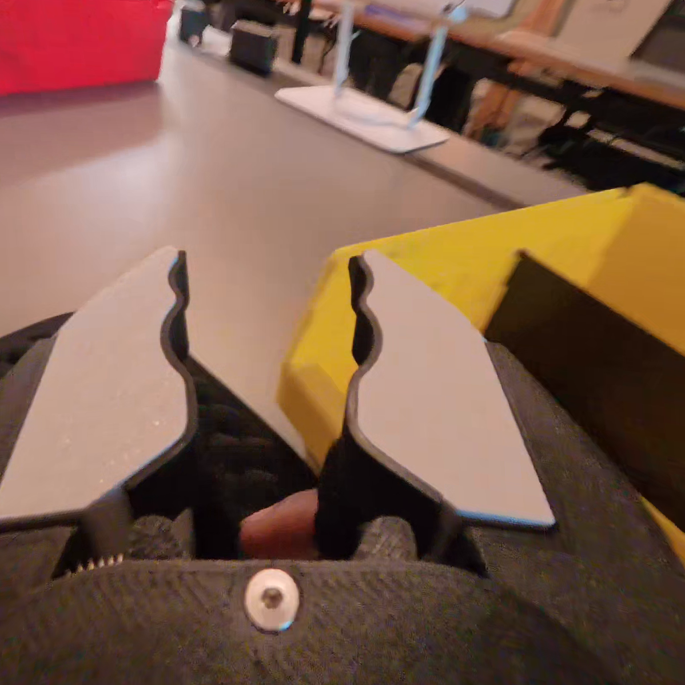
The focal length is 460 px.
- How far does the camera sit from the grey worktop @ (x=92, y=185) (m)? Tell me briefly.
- I'd estimate 0.337 m.
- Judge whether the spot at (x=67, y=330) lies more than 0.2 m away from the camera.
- No.
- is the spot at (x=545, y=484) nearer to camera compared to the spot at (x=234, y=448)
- Yes.
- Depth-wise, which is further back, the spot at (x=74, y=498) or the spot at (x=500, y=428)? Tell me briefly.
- The spot at (x=500, y=428) is further away.
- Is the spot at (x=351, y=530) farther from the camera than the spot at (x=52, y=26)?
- No.
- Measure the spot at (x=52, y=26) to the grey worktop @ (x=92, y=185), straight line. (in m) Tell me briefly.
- They're about 0.229 m apart.
